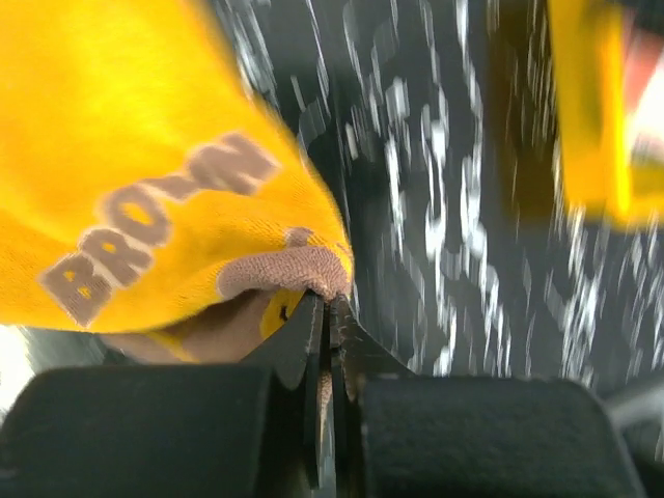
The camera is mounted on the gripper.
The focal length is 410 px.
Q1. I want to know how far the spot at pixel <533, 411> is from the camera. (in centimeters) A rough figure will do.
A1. I'd say 3cm.

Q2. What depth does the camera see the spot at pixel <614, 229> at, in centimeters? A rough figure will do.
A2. I'd say 42cm.

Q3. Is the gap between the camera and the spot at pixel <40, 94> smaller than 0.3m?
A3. yes

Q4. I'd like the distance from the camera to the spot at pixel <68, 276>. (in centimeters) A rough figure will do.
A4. Maybe 19cm.

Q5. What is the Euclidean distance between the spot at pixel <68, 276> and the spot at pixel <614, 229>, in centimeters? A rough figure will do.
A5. Close to 48cm.

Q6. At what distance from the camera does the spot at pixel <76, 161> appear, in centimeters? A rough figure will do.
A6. That's 20cm.

